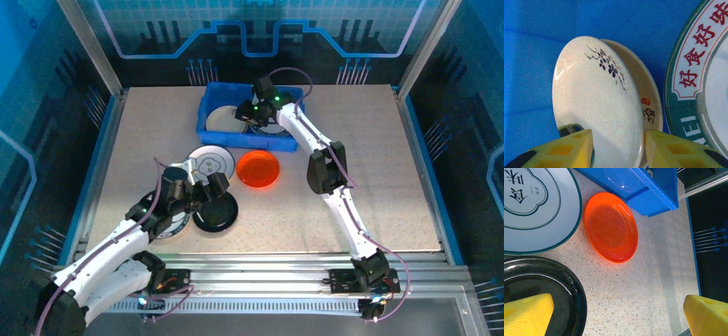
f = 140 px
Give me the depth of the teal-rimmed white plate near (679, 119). 10.3 cm
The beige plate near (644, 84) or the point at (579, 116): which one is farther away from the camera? The point at (579, 116)
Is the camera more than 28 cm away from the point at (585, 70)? No
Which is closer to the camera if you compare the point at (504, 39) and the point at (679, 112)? The point at (679, 112)
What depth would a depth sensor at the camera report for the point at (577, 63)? 15.6 cm
